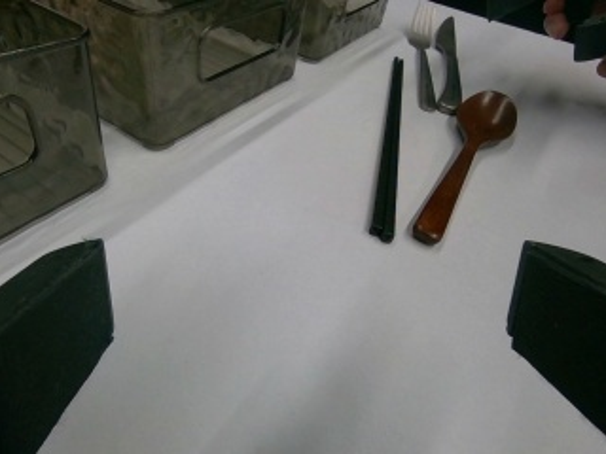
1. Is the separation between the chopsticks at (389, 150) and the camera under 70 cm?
yep
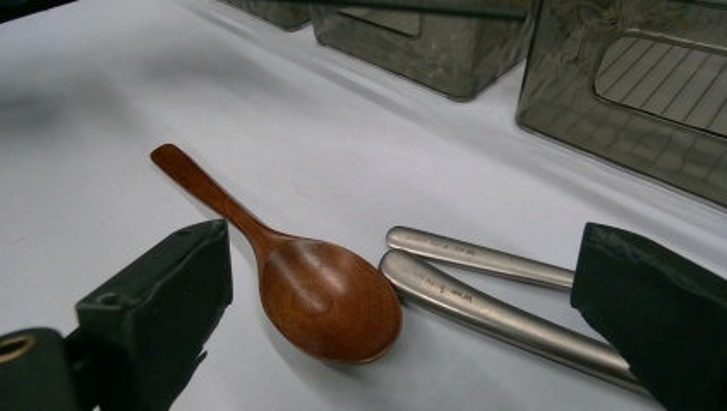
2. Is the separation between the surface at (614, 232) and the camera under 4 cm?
nope
